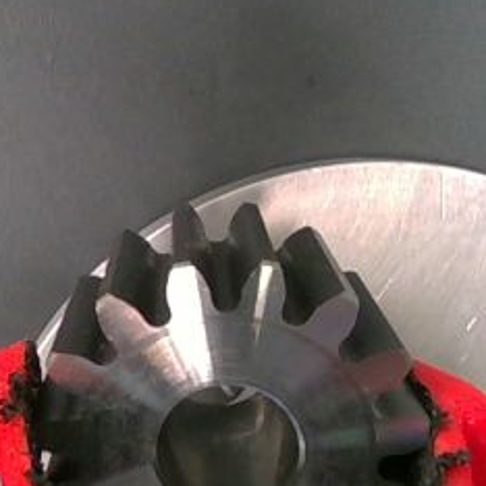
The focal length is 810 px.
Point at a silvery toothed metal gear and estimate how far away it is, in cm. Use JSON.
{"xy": [227, 408], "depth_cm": 9.0}
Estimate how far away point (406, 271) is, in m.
0.134
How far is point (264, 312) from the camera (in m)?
0.082
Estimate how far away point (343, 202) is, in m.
0.132
